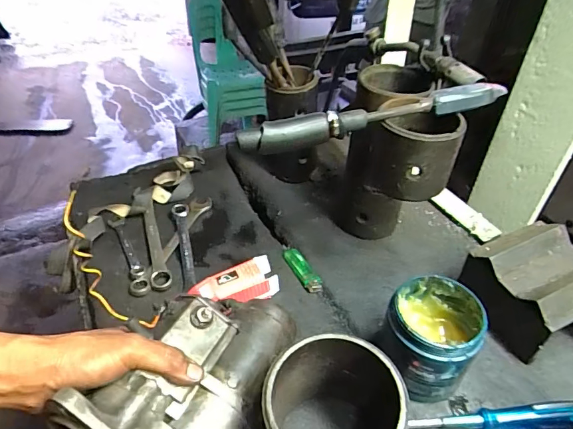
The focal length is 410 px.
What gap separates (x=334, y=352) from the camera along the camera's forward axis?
360 millimetres

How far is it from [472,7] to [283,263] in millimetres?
1797

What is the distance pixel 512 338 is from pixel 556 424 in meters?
0.094

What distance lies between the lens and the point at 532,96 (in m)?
0.643

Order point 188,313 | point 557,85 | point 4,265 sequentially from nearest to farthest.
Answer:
point 188,313 → point 557,85 → point 4,265

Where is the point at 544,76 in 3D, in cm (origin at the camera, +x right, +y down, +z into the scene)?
(38.5, -20.5, 61.5)

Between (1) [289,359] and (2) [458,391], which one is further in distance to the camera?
(2) [458,391]

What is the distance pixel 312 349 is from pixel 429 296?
16.3cm

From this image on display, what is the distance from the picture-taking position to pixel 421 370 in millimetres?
393

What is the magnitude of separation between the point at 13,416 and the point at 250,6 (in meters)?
1.392

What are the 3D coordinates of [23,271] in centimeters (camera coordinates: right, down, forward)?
(-105.4, 22.8, 165.6)

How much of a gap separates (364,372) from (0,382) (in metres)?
0.314

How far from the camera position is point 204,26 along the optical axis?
2388 mm

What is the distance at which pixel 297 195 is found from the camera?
2.303 ft

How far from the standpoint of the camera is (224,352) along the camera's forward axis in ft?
1.290

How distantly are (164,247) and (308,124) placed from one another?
322 millimetres

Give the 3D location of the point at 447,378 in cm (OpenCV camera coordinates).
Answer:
(15.4, 15.8, 39.7)

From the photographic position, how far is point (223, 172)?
737 millimetres

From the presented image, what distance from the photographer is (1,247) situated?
6.843 feet

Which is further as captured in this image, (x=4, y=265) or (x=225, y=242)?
(x=4, y=265)

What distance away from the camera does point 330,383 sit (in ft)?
1.398

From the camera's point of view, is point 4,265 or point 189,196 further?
point 4,265

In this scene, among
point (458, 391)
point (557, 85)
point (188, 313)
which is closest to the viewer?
point (188, 313)
